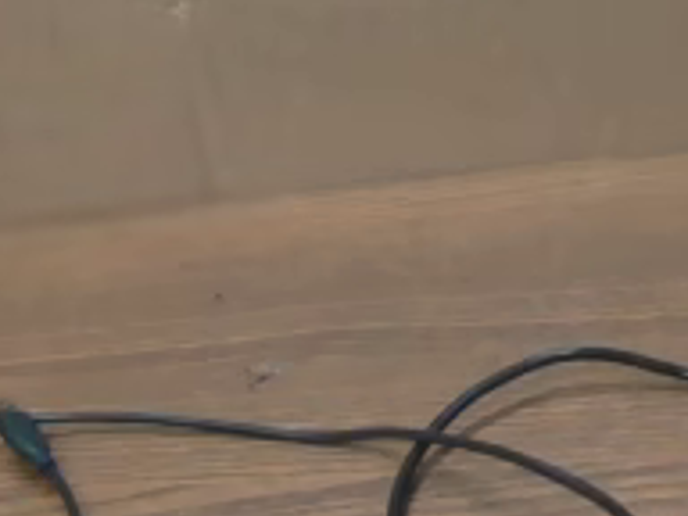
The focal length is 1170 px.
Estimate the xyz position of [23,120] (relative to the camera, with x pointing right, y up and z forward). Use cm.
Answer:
(-18.2, 7.9, 64.9)

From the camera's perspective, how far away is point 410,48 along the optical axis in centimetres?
60.7

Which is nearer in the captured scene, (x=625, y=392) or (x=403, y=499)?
(x=403, y=499)

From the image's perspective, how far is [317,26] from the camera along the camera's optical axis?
60.7cm

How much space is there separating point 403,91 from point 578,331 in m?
0.195

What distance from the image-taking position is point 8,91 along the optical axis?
642mm

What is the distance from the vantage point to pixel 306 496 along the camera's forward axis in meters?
0.410

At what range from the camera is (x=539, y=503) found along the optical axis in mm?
388

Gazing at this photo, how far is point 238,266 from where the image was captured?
579 millimetres

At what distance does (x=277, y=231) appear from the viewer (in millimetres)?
611

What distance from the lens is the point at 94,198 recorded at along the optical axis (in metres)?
0.665

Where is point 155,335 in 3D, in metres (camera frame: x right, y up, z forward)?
(-0.087, -0.035, 0.532)

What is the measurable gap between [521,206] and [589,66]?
82 millimetres

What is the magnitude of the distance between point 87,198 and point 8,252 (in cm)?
5.6

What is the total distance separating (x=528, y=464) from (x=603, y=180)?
0.784ft

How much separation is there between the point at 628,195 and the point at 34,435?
30.8 cm

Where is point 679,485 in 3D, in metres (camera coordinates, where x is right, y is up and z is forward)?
(0.108, -0.073, 0.385)

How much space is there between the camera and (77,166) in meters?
0.658

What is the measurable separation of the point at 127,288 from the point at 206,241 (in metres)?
0.054
